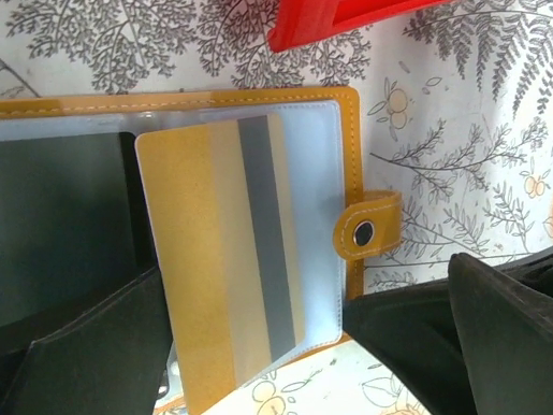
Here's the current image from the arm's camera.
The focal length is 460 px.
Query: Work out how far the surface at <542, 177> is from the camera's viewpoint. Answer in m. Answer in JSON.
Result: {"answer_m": 0.241}
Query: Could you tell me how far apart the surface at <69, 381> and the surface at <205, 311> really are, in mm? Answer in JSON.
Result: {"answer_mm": 57}
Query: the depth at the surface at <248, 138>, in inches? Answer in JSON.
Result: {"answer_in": 5.7}
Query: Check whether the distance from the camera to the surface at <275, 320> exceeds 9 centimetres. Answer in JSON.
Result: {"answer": true}
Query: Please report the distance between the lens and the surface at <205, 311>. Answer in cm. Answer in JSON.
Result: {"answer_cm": 14.2}
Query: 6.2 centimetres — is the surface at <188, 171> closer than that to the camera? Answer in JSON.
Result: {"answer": false}
